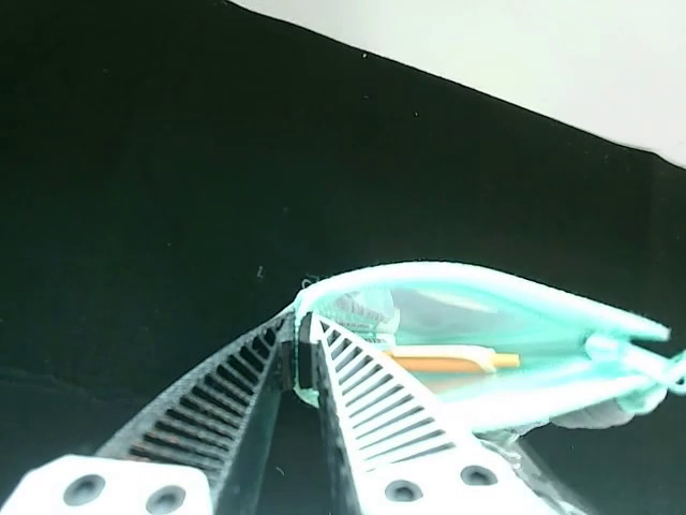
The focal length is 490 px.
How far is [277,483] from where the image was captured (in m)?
0.260

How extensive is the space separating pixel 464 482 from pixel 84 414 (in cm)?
22.6

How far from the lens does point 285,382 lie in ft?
0.442

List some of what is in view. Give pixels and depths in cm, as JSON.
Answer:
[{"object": "pouch", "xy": [482, 281], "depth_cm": 17.3}, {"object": "orange pen", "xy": [450, 363], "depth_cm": 17.1}]

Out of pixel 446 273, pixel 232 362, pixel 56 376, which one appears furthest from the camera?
pixel 56 376

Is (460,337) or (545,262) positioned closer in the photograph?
(460,337)

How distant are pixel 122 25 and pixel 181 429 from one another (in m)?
0.243

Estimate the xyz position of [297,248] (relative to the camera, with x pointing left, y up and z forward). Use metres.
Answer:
(0.019, 0.002, 0.275)

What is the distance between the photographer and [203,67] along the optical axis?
0.883ft

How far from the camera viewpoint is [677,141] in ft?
1.104

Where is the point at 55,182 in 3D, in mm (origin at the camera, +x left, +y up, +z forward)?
(142, 35, 251)

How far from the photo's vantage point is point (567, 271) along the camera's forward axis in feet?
1.031

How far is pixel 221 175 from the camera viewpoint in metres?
0.269

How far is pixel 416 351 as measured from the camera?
170 mm

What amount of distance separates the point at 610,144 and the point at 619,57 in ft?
0.195

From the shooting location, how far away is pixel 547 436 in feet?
1.004

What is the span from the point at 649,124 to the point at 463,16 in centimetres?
14.9
